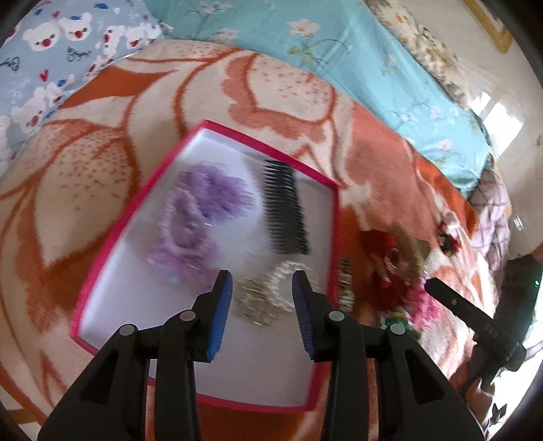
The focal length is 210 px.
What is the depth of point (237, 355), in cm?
15.3
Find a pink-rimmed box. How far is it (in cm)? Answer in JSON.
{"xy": [263, 369], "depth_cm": 15.2}
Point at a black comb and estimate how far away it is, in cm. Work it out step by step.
Position in the image: (283, 210)
Edge pixels: (265, 211), (299, 205)
Apparent size = √((299 - 265)² + (211 - 205)²) = 35 px
Actual size ≈ 4.3 cm
Distance = focal length · actual size / apparent size = 210 · 4.3 / 35 = 25.8 cm
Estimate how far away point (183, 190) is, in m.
0.18
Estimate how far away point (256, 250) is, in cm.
21.2
